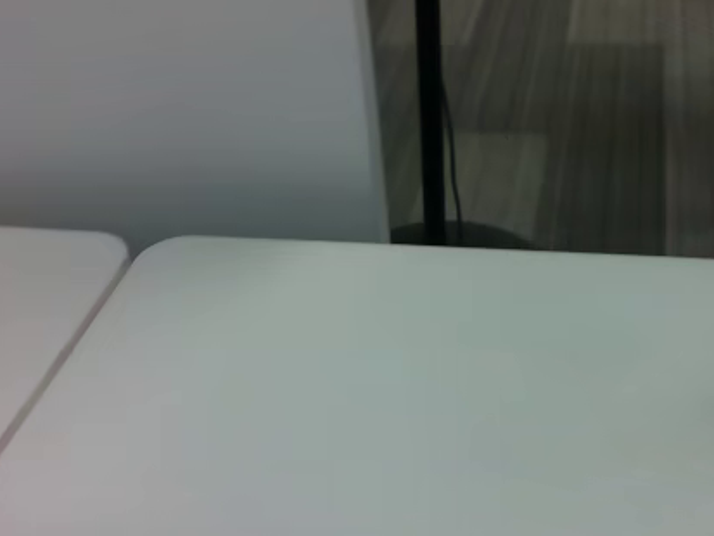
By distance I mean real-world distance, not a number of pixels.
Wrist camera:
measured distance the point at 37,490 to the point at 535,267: 30.2 centimetres.
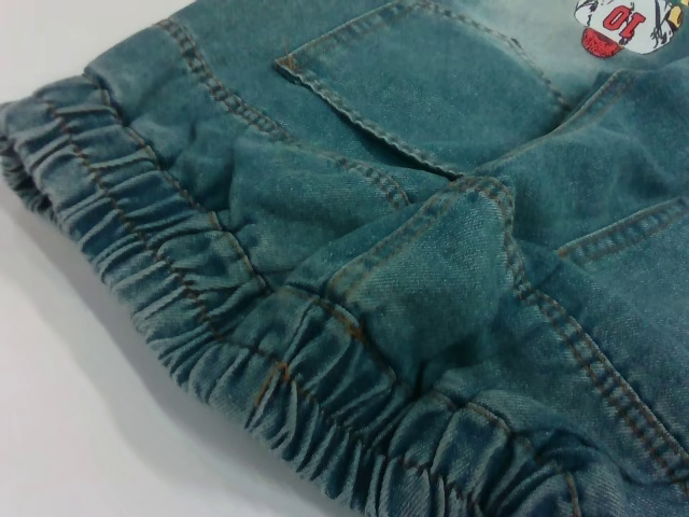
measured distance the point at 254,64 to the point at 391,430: 17.3 centimetres.
